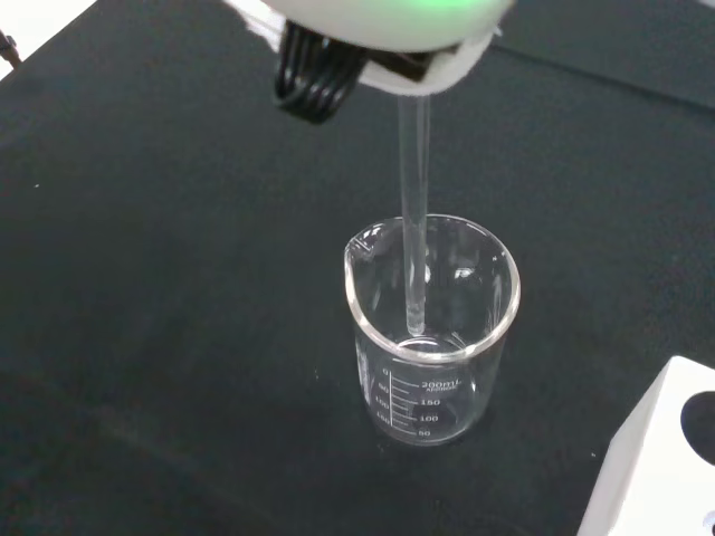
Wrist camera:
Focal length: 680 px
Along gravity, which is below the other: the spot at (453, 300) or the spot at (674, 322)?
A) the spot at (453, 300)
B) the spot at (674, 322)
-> B
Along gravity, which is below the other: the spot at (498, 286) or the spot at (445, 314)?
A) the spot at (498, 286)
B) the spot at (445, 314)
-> B
